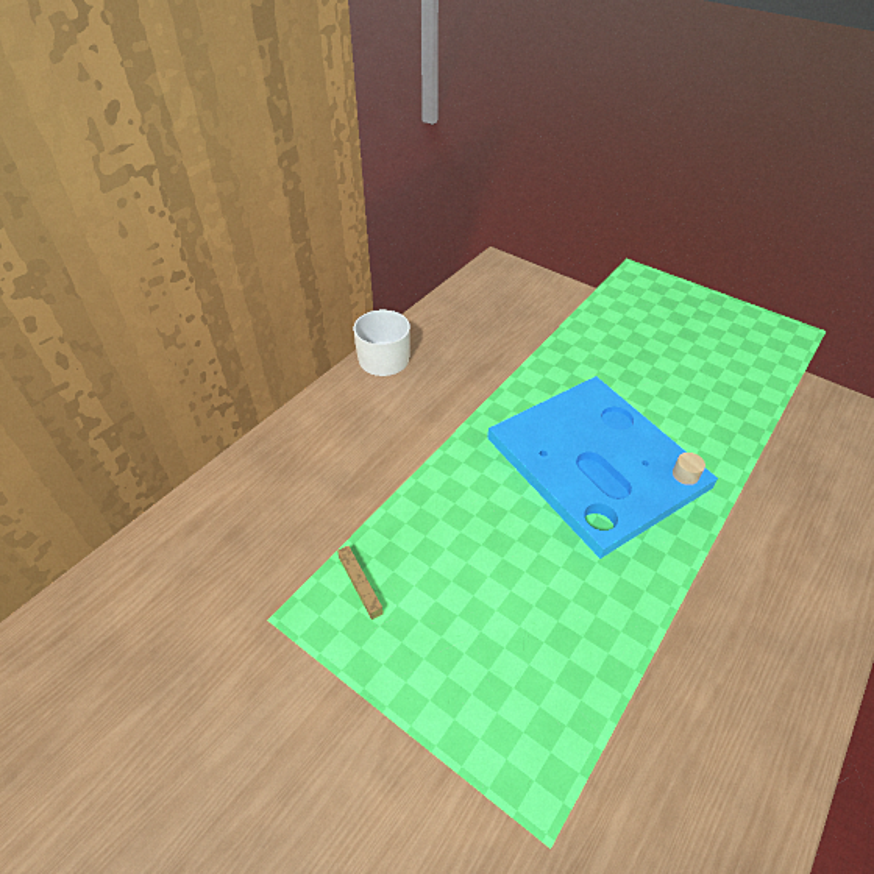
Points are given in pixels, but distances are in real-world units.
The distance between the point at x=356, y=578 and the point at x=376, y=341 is 29.2 cm.
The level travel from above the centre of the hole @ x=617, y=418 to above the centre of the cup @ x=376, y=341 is 24.7 cm.
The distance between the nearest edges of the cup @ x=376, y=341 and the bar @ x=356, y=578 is 21.1 cm.
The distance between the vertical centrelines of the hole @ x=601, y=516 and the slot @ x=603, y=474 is 4.5 cm.
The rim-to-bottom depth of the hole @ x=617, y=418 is 0.7 cm.
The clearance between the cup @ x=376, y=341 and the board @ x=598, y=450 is 12.6 cm.
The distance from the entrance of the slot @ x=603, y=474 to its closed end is 1.1 cm.
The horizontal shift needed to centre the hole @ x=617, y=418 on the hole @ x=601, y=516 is 11.8 cm.
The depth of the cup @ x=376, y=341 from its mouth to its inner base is 4.0 cm.
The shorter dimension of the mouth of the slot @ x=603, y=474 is 2.7 cm.
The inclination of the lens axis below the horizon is 48°.
